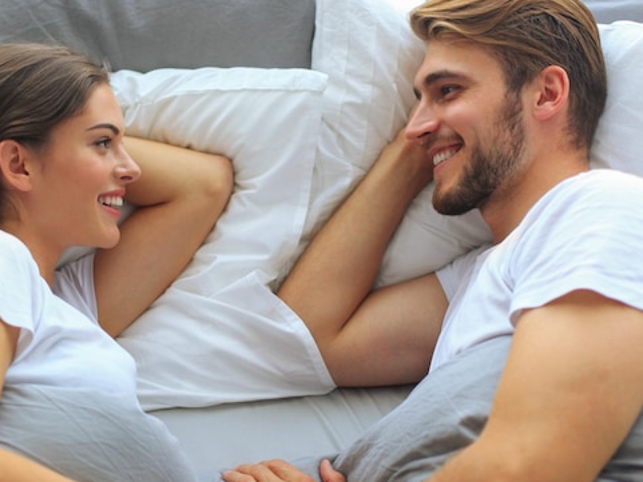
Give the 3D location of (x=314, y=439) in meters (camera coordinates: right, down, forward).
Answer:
(-0.01, 0.32, 1.43)

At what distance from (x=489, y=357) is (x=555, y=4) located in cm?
65

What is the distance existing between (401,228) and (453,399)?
1.75 feet

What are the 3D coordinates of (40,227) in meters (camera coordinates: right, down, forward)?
(-0.41, -0.02, 1.32)

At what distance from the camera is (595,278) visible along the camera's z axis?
40.9 inches

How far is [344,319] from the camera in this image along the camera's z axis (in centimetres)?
154

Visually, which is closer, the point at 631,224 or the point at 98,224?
the point at 631,224

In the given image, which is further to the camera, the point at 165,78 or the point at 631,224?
the point at 165,78

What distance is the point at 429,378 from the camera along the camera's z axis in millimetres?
1236

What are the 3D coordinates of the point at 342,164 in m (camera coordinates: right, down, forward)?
(0.04, -0.13, 1.60)

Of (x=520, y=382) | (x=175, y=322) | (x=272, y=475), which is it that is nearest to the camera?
(x=520, y=382)

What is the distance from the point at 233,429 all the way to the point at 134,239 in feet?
1.14

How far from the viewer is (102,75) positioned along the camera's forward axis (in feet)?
4.56

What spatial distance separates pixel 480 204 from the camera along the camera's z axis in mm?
1478

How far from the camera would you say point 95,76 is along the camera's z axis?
1.37 m

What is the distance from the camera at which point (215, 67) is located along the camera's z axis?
1649 mm

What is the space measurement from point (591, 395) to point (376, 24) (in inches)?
34.3

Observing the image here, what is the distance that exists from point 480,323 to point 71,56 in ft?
2.41

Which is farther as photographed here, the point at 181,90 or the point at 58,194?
the point at 181,90

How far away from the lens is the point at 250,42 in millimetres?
1650

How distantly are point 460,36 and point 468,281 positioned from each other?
396 millimetres

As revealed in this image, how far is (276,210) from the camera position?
5.12 feet

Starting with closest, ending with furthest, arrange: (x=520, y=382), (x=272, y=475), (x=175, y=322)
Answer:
(x=520, y=382)
(x=272, y=475)
(x=175, y=322)
